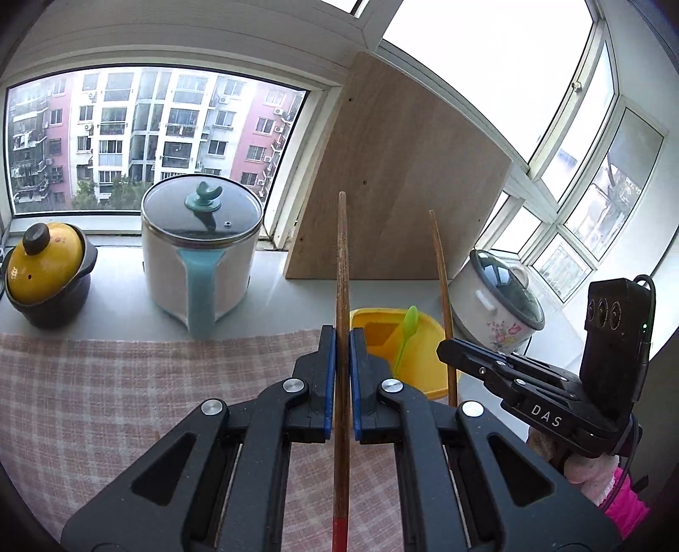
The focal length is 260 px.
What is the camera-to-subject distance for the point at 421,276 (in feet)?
2.235

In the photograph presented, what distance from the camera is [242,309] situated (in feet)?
1.283

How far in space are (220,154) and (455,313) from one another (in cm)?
61.4

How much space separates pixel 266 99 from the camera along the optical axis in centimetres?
37.1

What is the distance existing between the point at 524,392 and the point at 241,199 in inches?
14.73

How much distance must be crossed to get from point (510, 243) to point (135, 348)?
1662 millimetres

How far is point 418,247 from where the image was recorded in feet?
1.986

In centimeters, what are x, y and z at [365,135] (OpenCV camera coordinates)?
(4.0, -21.2, 37.9)

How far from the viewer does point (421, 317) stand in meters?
0.326

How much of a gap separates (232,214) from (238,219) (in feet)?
0.046

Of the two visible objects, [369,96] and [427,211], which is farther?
[427,211]

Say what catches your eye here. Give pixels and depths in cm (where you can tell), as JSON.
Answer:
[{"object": "wooden chopstick", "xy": [341, 263]}, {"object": "flowered rice cooker", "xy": [496, 298], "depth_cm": 47.9}, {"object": "yellow-lidded dark pot", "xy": [45, 271]}, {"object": "checked cloth", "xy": [127, 382]}, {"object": "leaning wooden board", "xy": [399, 192], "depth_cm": 47.8}]

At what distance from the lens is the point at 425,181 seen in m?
0.491

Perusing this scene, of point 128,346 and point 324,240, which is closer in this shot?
point 128,346

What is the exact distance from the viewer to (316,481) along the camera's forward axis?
0.772 feet

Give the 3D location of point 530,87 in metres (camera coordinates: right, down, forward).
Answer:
(0.642, -0.610, 0.540)

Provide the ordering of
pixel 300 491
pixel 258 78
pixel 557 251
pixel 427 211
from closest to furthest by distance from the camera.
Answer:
pixel 300 491, pixel 258 78, pixel 427 211, pixel 557 251

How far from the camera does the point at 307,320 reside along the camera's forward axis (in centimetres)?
43.3
